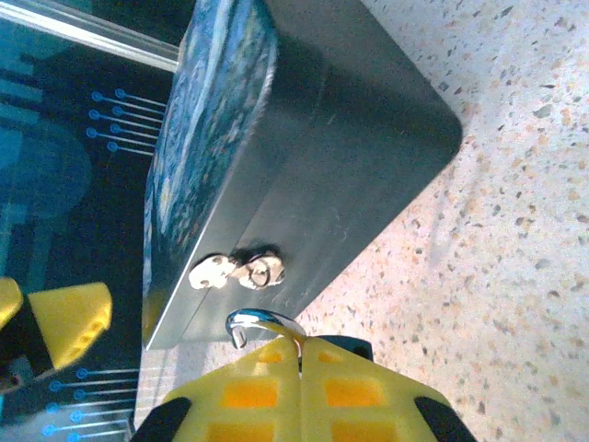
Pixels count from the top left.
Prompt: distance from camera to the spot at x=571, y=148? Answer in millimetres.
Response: 95 millimetres

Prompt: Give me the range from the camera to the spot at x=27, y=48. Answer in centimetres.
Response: 64.4 centimetres

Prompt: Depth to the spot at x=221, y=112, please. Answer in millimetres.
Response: 117 millimetres

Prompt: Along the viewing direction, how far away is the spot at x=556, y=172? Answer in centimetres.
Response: 9.7 centimetres

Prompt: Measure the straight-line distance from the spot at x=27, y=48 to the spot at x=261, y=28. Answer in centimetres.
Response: 77.4 centimetres

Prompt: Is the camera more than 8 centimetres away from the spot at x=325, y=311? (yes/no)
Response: Yes

